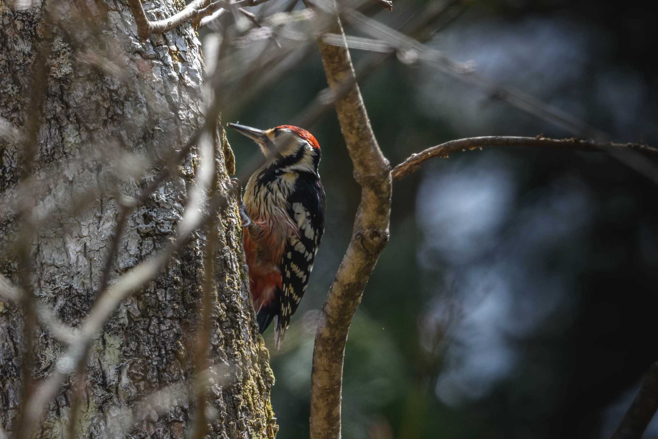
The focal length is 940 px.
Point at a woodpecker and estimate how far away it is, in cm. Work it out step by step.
Pixel: (281, 222)
Opposite edges: (277, 349), (287, 125)
Span in the image = √((287 − 277)² + (349 − 125)²) = 224 px
Actual span ≈ 21.5 cm
Distance from the camera = focal length × actual span ÷ span in the image = 940 × 21.5 ÷ 224 = 90.2 cm
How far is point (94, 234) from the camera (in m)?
0.586
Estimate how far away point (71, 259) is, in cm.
58.3
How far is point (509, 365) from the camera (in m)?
1.227
